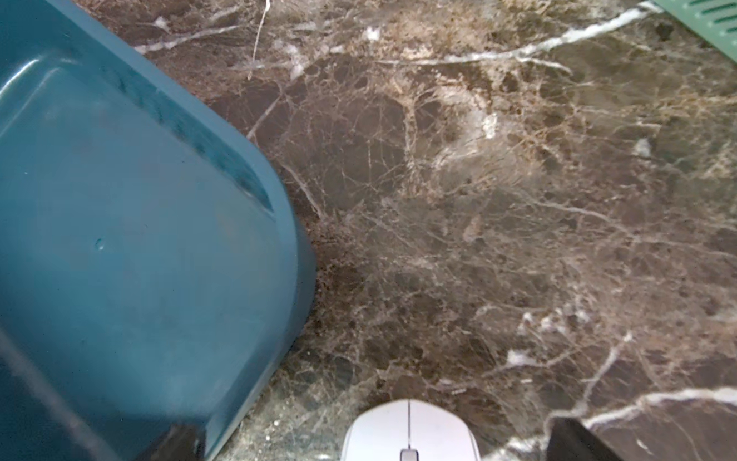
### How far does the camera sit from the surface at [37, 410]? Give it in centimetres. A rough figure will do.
about 18 centimetres

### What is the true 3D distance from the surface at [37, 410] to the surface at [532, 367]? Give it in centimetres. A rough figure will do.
about 23 centimetres

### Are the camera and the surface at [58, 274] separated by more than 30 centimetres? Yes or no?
no

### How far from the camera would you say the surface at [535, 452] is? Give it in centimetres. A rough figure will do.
about 16 centimetres

